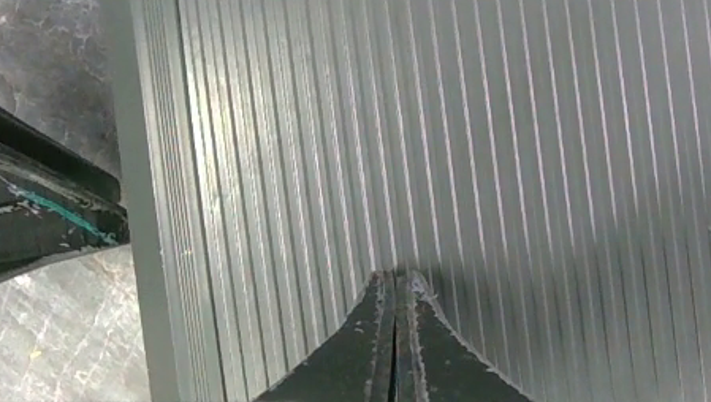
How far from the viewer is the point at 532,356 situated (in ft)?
0.54

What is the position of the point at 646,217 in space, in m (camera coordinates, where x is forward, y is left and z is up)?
(0.159, -0.070, -0.004)

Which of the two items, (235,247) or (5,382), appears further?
(5,382)

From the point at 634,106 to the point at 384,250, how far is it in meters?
0.07

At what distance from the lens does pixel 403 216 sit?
0.17 metres

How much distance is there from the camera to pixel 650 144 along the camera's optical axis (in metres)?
0.16

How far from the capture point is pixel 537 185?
0.16 m

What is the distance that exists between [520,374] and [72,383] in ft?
0.66

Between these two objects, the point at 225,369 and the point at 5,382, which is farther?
the point at 5,382

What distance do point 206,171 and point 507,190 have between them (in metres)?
0.07

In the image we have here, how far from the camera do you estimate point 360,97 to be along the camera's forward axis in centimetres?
16.9

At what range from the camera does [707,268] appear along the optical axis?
158mm

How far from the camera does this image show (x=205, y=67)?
17.5 cm

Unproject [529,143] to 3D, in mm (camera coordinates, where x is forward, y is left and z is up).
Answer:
(163, -42, 14)

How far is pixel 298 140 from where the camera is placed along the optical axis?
0.17 m

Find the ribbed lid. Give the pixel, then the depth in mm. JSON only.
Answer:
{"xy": [623, 62], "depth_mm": 159}
